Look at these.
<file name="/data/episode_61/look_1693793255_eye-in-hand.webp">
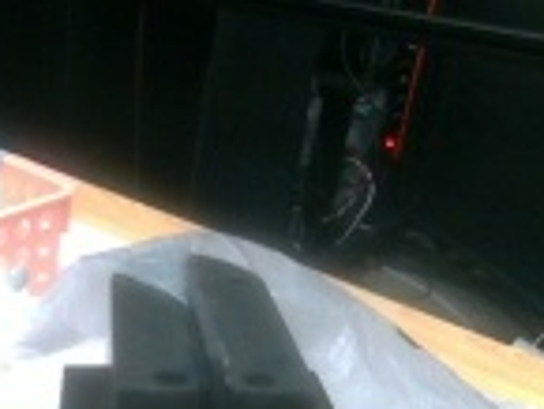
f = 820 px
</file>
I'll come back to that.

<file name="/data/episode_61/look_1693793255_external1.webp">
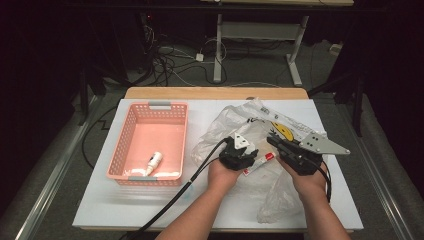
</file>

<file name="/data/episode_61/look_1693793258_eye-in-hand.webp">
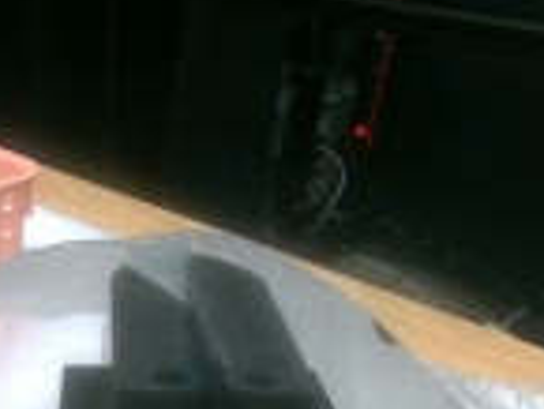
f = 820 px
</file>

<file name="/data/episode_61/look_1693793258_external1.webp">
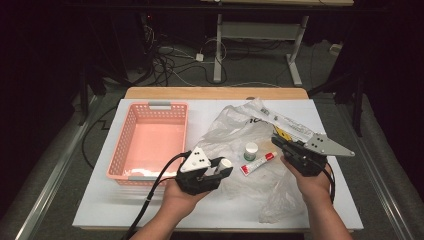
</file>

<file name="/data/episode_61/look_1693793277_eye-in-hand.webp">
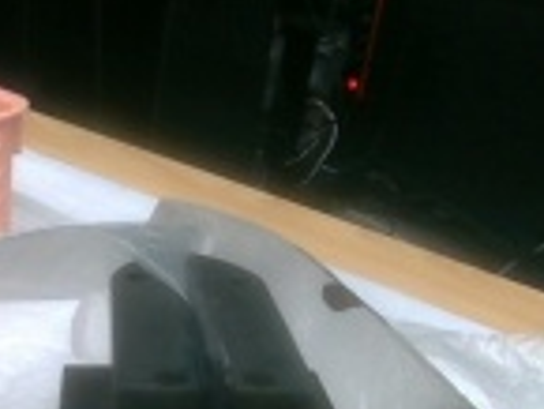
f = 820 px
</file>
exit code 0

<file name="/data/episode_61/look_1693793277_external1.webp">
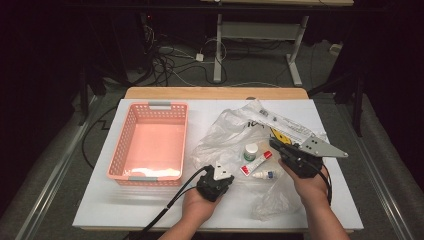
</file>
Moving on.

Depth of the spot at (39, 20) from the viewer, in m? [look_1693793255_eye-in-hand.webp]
Approximately 1.50 m.

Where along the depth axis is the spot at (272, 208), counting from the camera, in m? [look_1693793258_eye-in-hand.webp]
Approximately 1.91 m.

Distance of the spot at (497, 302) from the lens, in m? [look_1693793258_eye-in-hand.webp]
Approximately 1.86 m.

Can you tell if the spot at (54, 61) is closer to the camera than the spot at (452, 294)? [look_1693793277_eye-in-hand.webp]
No.

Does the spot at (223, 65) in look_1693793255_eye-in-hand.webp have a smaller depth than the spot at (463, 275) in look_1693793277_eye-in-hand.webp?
No.

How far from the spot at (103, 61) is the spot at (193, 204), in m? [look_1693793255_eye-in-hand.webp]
Approximately 0.32 m.

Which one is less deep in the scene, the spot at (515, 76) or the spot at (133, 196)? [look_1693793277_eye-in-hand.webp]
The spot at (133, 196).

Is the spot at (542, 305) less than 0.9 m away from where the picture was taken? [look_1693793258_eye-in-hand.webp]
No.

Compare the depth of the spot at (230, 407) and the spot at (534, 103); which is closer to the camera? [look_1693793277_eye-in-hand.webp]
The spot at (230, 407).

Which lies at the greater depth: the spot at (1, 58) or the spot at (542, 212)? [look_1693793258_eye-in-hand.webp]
The spot at (542, 212).

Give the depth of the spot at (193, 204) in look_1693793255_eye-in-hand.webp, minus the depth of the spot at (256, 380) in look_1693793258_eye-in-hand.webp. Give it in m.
1.47 m.

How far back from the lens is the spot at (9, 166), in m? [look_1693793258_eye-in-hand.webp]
Approximately 0.42 m.

